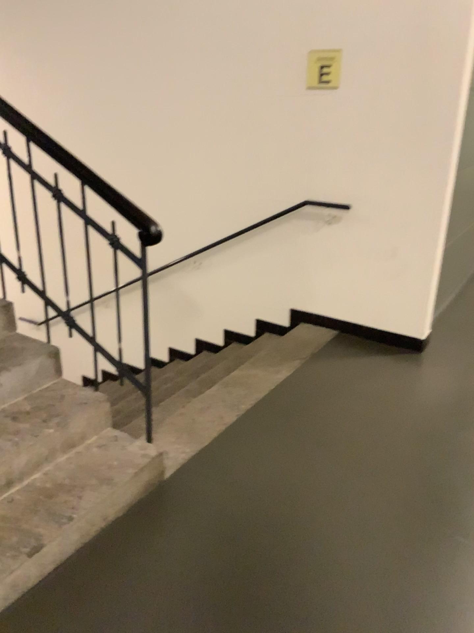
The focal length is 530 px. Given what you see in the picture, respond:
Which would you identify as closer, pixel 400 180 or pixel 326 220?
pixel 400 180

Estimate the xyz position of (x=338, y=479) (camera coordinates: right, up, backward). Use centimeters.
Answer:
(44, -72, -225)

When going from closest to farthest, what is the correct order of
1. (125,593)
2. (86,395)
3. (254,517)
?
(125,593), (254,517), (86,395)

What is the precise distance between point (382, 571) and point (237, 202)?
8.93ft

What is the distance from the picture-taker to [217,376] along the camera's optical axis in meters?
3.29

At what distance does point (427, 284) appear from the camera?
10.9ft

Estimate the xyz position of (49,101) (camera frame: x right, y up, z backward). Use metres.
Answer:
(-1.63, 1.82, -4.63)

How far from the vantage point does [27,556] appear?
5.66ft

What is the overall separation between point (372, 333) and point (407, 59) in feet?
5.60

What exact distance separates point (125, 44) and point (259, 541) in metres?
3.67

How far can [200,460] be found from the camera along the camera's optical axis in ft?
7.73

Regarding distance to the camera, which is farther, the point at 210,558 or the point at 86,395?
the point at 86,395

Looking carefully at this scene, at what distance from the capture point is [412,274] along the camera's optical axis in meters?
3.33

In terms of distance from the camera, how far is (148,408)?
228 cm

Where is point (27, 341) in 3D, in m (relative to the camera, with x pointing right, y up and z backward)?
(-0.93, -0.14, -2.36)

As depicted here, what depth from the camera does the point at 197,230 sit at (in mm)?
4156

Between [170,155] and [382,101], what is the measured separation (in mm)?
1681

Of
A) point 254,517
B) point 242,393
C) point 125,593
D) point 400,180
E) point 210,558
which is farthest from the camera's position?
point 400,180

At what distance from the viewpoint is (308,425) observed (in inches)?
104

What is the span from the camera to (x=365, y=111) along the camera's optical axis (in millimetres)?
3207

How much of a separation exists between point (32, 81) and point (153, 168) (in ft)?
4.94

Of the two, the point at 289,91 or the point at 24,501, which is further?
the point at 289,91

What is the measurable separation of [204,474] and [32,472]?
696 mm
